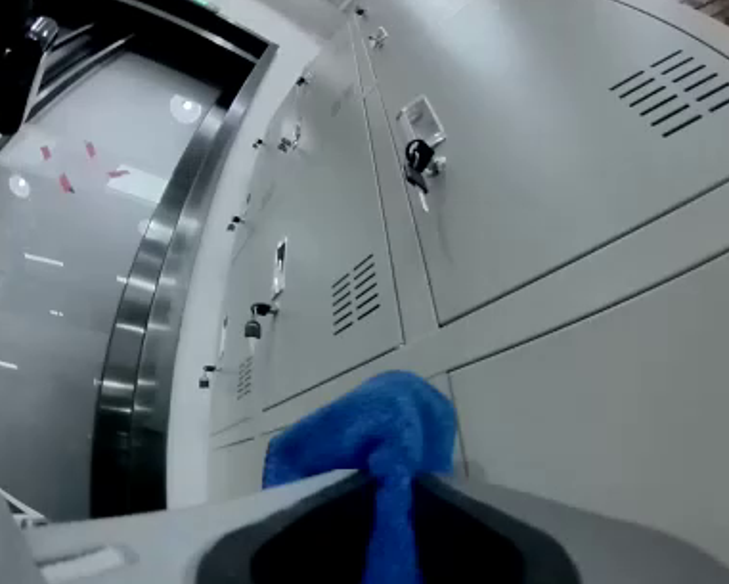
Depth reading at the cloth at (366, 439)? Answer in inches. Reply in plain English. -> Looking through the camera, the cloth at (366, 439) is about 4.2 inches away.
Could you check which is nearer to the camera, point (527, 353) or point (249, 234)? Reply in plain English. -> Looking at point (527, 353) and point (249, 234), the camera sits closer to point (527, 353).
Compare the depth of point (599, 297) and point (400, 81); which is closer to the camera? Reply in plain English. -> Between point (599, 297) and point (400, 81), the lens is nearest to point (599, 297).
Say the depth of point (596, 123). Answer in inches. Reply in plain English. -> From the look of it, point (596, 123) is 5.6 inches from the camera.
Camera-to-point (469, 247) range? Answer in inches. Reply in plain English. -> In camera coordinates, point (469, 247) has a depth of 7.5 inches.
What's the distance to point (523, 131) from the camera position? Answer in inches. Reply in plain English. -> From the viewpoint of this photo, point (523, 131) is 7.3 inches away.
